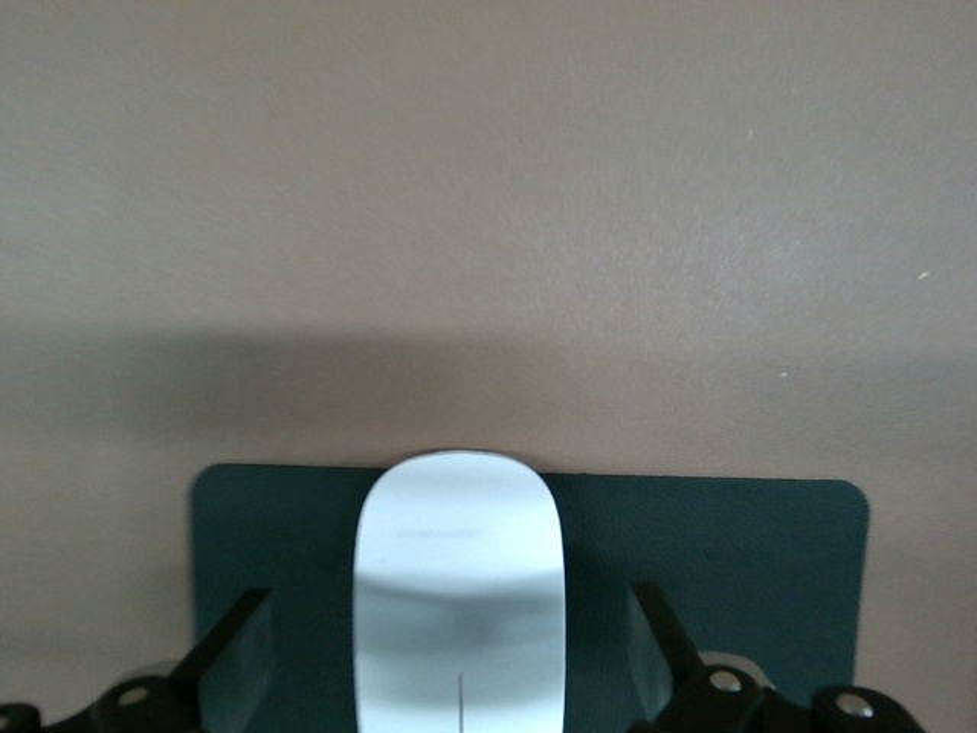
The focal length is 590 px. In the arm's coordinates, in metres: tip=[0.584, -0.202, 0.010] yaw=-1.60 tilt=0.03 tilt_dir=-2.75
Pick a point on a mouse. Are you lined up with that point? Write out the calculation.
Mouse: at (458, 588)
Going straight down, the gripper lands at: (456, 596)
Offset right in the image ≈ 0.001 m
Offset up in the image ≈ 0.003 m
Image right, in the arm's axes = (cos(yaw), sin(yaw)) = (cos(-1.60), sin(-1.60)) = (-0.029, -1.000)
Image up, in the arm's axes = (-sin(yaw), cos(yaw)) = (1.000, -0.029)
Move = offset right × image right + offset up × image up = 0.001 × (-0.029, -1.000) + 0.003 × (1.000, -0.029) = (0.003, -0.001) m
Target = tip + move = (0.584, -0.202) + (0.003, -0.001) = (0.587, -0.203) m
Length of the move = √(0.003² + (-0.001)²) = 0.003 m
Lined up (within 0.02 m)? 0.003 < 0.02, so yes
